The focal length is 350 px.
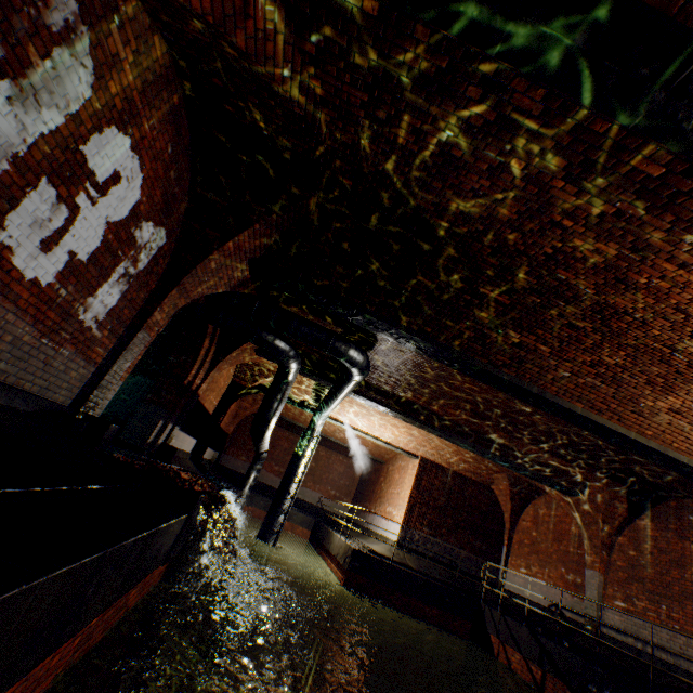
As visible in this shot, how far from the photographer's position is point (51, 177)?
3.40 meters

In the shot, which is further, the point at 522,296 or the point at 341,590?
the point at 341,590

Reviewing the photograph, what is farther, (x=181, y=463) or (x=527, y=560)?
(x=527, y=560)

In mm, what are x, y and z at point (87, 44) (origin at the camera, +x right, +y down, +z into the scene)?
(-2375, -2762, 3174)

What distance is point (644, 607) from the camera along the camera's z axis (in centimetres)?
969

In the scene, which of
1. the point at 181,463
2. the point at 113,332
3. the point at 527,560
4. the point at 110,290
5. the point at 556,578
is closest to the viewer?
the point at 110,290

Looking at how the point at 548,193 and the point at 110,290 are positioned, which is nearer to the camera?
the point at 548,193

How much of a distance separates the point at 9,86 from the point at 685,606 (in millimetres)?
15577

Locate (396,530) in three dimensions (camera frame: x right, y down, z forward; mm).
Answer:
(2191, 7987, 15078)

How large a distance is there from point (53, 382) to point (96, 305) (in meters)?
1.17

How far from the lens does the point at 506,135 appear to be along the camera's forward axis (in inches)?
136

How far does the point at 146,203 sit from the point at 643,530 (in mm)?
15229

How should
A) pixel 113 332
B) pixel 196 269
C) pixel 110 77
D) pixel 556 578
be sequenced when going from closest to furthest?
pixel 110 77, pixel 113 332, pixel 196 269, pixel 556 578

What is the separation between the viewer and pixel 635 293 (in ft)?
15.4

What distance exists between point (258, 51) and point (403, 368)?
7.40 metres

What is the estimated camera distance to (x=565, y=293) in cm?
514

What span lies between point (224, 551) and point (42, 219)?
69.2ft

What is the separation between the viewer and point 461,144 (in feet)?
12.3

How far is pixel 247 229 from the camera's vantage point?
19.4 ft

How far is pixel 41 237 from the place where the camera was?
3.58 m

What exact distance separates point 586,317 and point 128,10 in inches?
269

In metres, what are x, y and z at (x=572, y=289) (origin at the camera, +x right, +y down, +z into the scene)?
(3.28, -0.82, 5.03)

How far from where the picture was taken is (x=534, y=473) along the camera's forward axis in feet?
38.7
